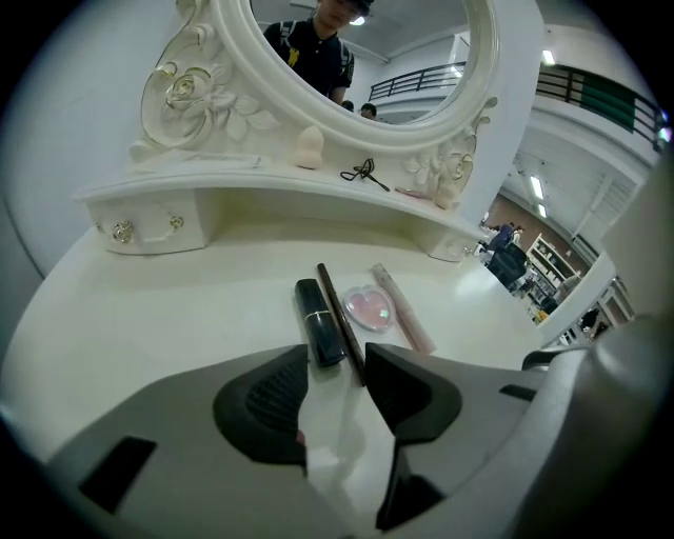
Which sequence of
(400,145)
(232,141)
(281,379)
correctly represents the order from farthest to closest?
(400,145) → (232,141) → (281,379)

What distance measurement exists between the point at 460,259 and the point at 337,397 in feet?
1.29

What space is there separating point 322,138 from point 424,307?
0.903 ft

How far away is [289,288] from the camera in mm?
160

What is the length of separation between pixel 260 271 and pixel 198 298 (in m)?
0.07

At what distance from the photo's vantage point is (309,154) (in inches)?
7.69

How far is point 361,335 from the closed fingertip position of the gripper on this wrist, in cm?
3.7

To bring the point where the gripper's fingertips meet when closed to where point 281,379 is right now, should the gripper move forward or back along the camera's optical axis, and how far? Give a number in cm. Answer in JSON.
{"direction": "back", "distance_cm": 4.1}

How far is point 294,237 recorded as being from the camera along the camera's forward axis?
230mm

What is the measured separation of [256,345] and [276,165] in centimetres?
20.3

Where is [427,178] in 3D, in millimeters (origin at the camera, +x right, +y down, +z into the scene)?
(201, -199, 304)

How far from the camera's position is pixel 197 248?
0.16 meters

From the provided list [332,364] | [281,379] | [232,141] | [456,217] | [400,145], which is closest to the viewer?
[281,379]

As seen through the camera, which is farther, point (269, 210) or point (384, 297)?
point (269, 210)

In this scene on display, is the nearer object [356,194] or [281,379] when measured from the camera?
[281,379]

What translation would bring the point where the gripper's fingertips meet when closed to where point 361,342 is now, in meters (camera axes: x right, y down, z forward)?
(0.014, 0.016, 0.026)

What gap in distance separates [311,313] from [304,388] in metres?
0.06

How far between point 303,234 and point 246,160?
13.2cm

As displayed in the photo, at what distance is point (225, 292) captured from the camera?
13.4 centimetres

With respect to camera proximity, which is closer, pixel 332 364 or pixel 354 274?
pixel 332 364

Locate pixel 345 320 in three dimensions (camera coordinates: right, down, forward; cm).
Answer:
(0.7, 5.0, 14.2)

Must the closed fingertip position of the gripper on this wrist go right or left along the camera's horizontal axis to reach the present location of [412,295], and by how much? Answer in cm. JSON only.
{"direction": "right", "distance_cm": 9.5}

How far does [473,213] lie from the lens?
47.2 centimetres

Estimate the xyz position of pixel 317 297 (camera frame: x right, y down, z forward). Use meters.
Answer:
(-0.018, 0.027, 0.135)

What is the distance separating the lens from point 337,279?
0.19m

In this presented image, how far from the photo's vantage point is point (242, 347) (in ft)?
0.34

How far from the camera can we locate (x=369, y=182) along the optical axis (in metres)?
0.24
